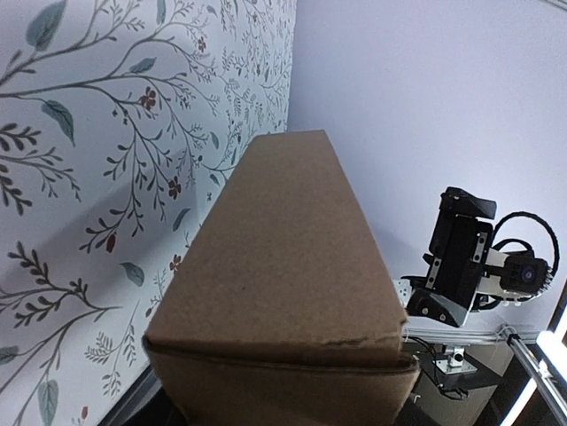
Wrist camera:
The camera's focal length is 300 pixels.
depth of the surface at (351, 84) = 26.2 inches.
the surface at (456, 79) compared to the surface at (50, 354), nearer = The surface at (50, 354).
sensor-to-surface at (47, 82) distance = 3.7 inches.
